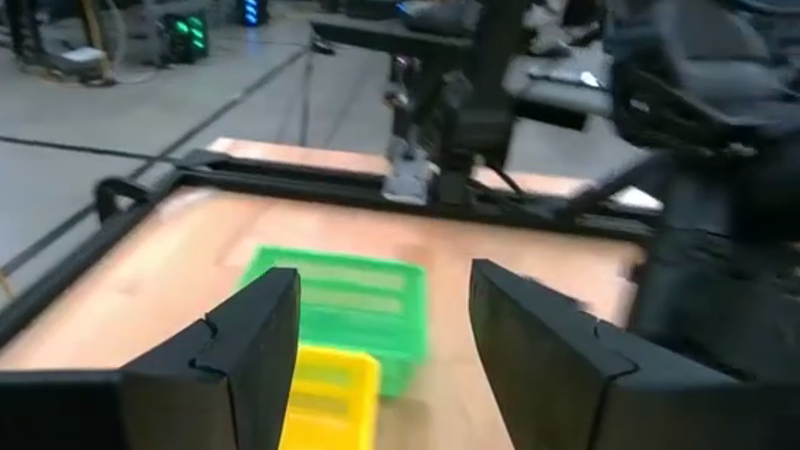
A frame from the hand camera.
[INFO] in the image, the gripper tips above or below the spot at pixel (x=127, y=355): above
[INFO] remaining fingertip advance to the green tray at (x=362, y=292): 276 millimeters
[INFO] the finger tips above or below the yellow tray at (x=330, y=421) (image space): above
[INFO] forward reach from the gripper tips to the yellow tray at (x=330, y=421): 162 millimeters
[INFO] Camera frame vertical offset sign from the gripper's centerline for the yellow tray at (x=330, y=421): down
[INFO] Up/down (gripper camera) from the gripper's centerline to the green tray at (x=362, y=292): down
